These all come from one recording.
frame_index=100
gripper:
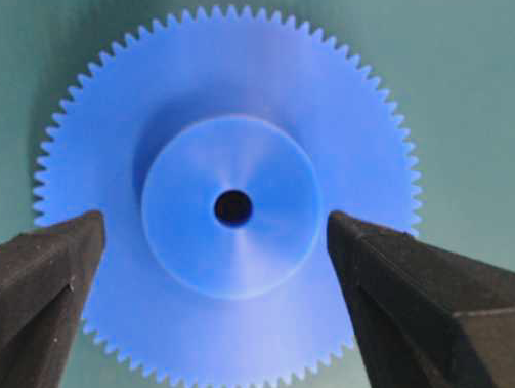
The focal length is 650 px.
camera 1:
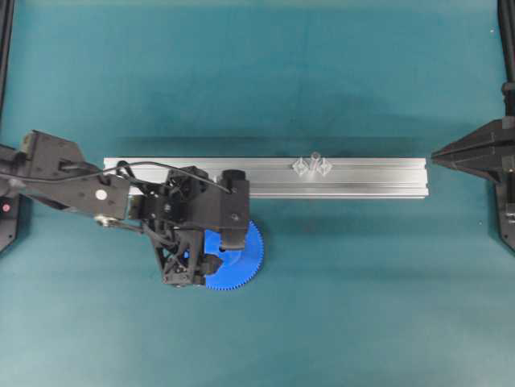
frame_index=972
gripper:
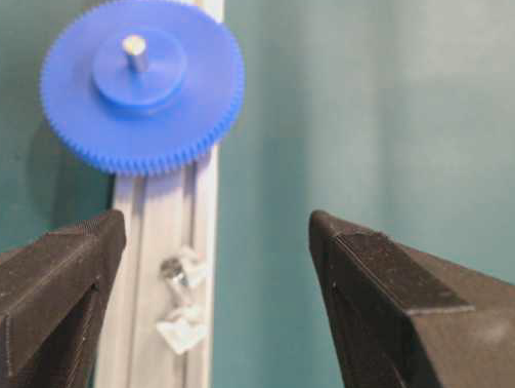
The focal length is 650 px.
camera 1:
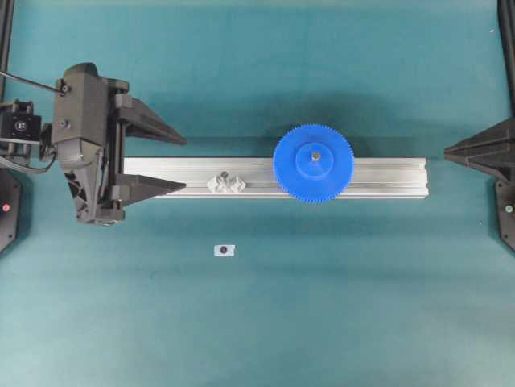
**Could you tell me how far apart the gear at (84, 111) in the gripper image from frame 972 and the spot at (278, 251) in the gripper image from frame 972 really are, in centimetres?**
Around 13.8cm.

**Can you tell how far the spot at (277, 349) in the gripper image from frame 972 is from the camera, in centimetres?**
Around 35.2cm.

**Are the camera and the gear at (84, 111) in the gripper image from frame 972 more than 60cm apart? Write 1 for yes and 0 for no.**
0

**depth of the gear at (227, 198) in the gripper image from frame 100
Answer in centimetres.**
Around 19.4cm.

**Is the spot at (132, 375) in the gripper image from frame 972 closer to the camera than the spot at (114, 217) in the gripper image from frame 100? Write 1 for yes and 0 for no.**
0

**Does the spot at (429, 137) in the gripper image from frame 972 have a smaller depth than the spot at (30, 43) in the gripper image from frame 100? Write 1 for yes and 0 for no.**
0

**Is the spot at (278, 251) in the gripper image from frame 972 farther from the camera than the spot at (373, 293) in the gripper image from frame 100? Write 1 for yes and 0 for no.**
1

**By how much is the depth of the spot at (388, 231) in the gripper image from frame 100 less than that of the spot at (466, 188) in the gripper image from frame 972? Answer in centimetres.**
26.4cm.

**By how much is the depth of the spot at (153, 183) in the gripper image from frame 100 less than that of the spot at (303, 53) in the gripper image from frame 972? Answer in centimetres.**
27.1cm.

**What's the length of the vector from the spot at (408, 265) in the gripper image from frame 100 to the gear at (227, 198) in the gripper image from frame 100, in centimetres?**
Around 8.4cm.

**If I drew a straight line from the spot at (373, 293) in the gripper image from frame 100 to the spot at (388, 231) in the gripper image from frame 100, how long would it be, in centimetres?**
Around 1.7cm.

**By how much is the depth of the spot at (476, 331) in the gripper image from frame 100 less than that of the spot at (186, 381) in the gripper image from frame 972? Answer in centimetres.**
24.4cm.

